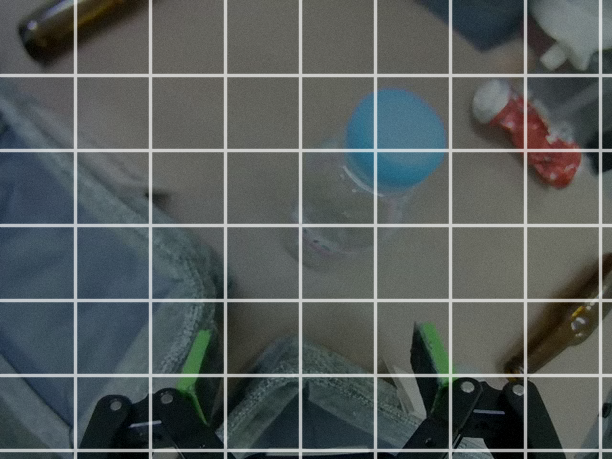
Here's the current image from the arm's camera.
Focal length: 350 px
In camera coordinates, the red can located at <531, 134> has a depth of twenty-six centimetres.
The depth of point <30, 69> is twenty-four centimetres.
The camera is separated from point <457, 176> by twenty-nine centimetres.
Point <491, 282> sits twenty-eight centimetres from the camera.
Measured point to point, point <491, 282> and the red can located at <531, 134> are fourteen centimetres apart.
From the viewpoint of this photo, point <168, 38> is twenty-seven centimetres away.
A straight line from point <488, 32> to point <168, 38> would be thirty-six centimetres long.
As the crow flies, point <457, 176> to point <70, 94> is thirty-six centimetres.
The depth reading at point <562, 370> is twenty-eight centimetres.
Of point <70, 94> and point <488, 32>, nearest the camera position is point <70, 94>.
